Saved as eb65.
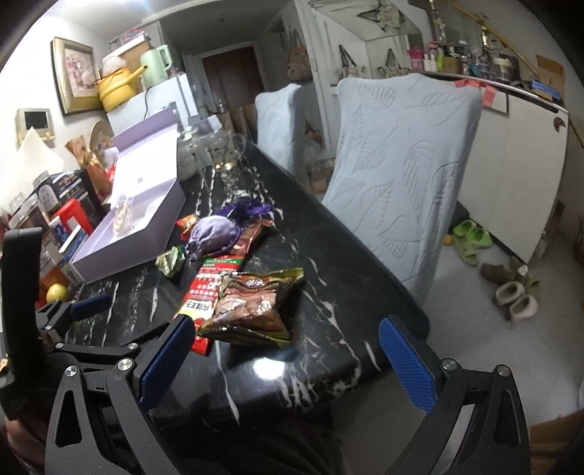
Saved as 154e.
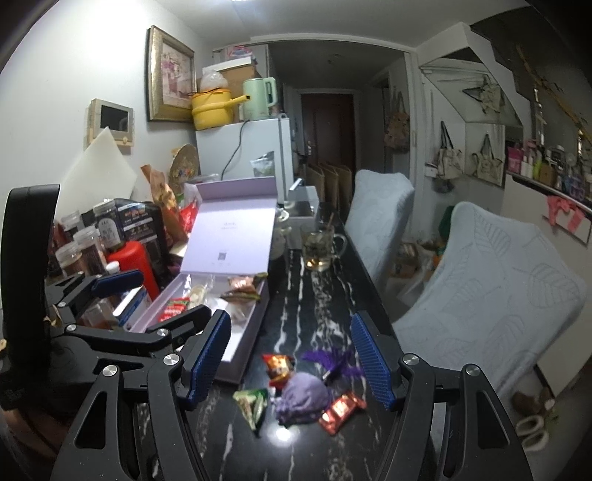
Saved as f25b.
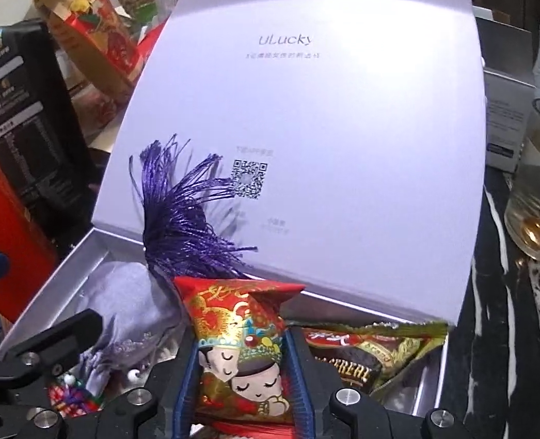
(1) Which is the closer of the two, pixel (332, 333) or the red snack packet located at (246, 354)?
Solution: The red snack packet located at (246, 354)
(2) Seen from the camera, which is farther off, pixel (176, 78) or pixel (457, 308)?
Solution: Pixel (176, 78)
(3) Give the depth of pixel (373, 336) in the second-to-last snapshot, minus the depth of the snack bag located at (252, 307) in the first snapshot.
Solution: -0.075 m
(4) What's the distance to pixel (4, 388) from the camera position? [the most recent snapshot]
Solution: Approximately 0.065 m
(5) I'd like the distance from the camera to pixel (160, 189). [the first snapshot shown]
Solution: Approximately 0.464 m
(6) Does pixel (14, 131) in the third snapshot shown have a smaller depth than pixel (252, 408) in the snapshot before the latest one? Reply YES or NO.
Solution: YES
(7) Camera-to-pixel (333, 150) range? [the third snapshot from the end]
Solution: Approximately 2.025 m
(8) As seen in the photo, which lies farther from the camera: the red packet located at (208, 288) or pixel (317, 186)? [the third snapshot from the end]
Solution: Pixel (317, 186)
